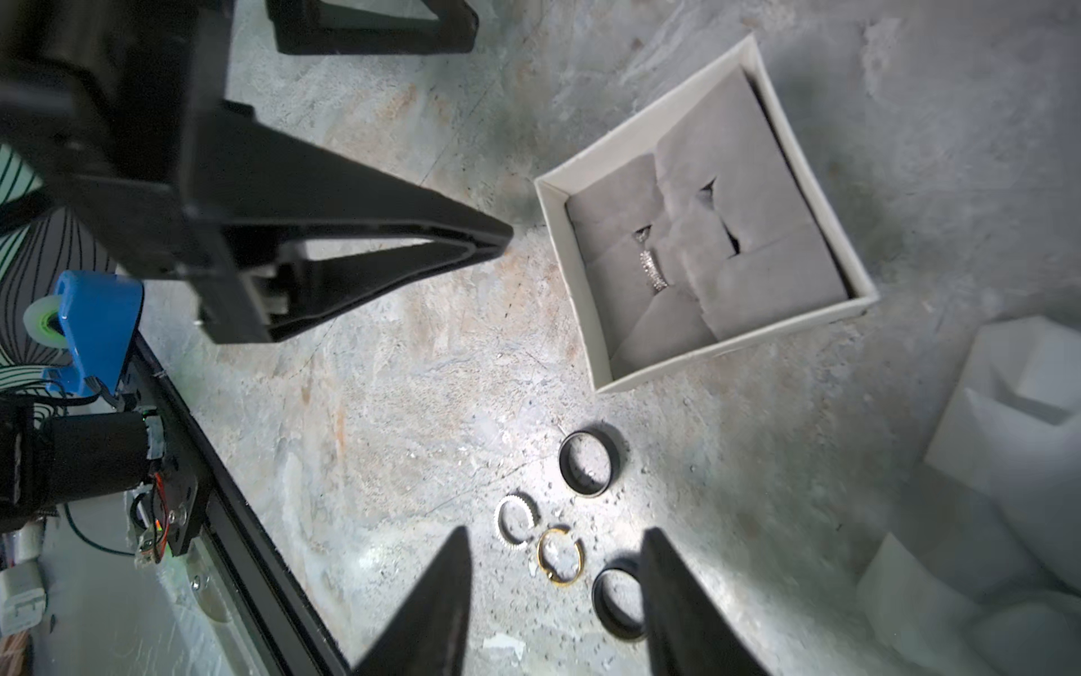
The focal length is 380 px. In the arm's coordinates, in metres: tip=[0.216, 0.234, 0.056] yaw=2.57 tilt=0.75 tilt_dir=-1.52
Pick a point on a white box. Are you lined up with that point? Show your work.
White box: pixel (632, 139)
Spot straight below the gripper: (622, 495)
Offset right in the image ≈ 0.016 m
Offset up in the image ≈ 0.112 m
Image right, in the arm's axes = (cos(yaw), sin(yaw)) = (cos(2.57), sin(2.57)) = (-0.841, 0.541)
Image up, in the arm's axes = (-sin(yaw), cos(yaw)) = (-0.541, -0.841)
Move = offset right × image right + offset up × image up = 0.016 × (-0.841, 0.541) + 0.112 × (-0.541, -0.841) = (-0.074, -0.086) m
Target = tip + move = (0.216, 0.234) + (-0.074, -0.086) = (0.142, 0.148) m
Length of the move = √((-0.074)² + (-0.086)²) = 0.113 m
Lined up (within 0.02 m)? 0.113 ≥ 0.02, so no
